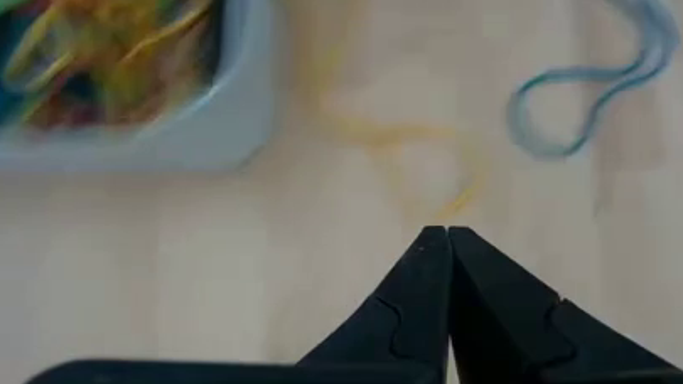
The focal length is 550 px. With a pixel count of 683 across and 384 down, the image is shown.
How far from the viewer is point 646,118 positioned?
228mm

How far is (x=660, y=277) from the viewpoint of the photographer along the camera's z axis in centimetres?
21.4

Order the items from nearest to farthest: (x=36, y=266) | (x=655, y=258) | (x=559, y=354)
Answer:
1. (x=559, y=354)
2. (x=655, y=258)
3. (x=36, y=266)

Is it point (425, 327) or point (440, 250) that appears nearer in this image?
point (425, 327)

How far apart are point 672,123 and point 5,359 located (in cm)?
29.5

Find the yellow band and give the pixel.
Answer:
(392, 150)

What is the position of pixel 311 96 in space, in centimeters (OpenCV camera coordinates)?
(-1.3, -4.3, 24.4)

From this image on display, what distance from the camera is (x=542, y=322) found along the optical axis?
6.6 cm

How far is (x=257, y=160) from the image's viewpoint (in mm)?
240

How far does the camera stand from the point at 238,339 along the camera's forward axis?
0.23 meters

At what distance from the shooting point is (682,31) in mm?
235

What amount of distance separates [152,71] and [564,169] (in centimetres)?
17.9

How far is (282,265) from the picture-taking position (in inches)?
9.04

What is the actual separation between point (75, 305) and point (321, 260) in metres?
0.10

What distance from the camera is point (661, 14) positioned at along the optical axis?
0.24m

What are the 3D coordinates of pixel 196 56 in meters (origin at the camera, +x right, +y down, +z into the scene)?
(-0.062, -0.059, 0.236)

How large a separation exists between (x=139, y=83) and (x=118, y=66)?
10 millimetres

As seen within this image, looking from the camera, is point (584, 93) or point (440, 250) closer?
point (440, 250)
